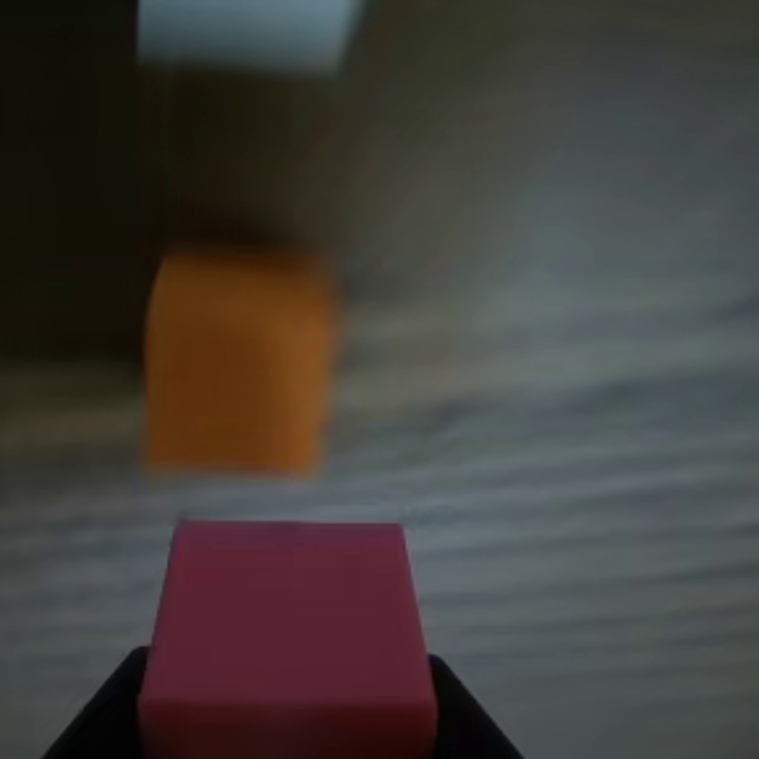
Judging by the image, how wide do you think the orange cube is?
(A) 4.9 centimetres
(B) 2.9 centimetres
B
